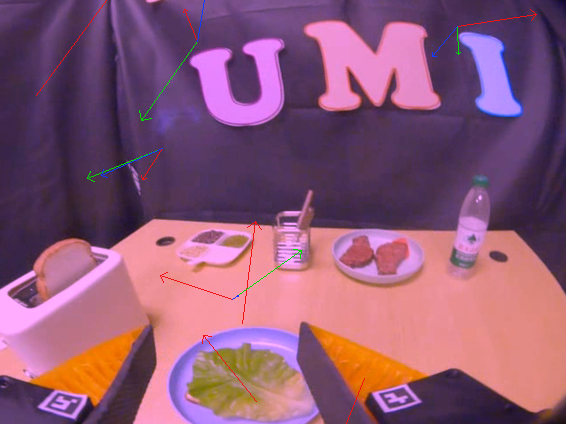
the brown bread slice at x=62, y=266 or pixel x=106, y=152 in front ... the brown bread slice at x=62, y=266
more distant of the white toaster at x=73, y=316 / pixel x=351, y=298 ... pixel x=351, y=298
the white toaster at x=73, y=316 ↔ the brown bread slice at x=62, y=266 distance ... 7.2 centimeters
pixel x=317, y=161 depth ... 87.5 centimeters
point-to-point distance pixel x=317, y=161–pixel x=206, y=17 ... 69.3 centimeters
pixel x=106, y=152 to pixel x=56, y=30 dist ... 60.2 centimeters
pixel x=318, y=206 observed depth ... 92.9 centimeters
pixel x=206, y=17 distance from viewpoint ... 74.9 centimeters
